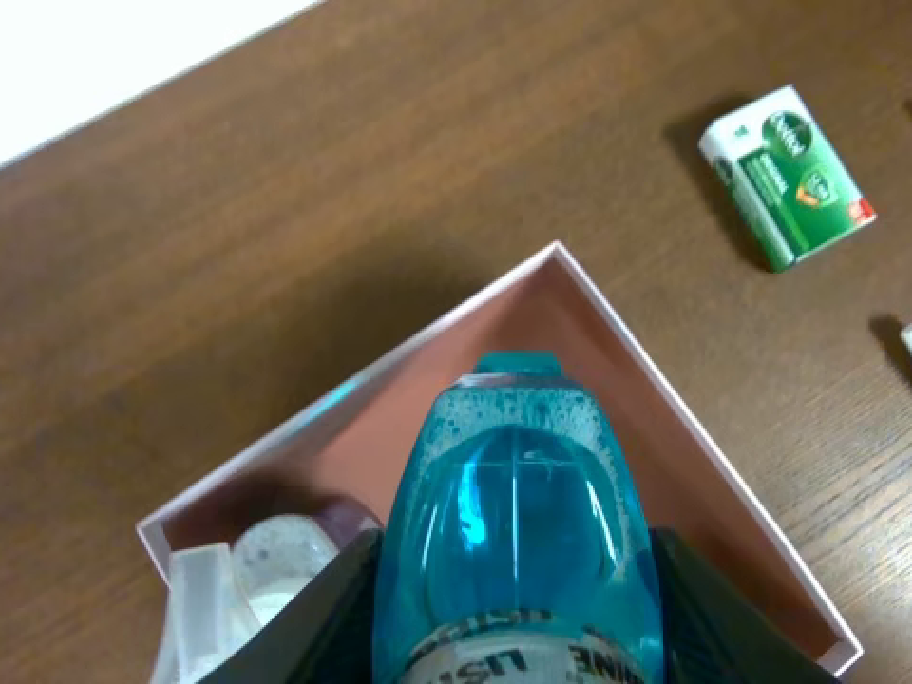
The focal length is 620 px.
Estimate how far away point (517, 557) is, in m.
0.071
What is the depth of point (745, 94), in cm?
36.6
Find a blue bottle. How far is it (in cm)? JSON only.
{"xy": [515, 586], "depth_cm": 7.0}
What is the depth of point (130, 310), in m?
0.332
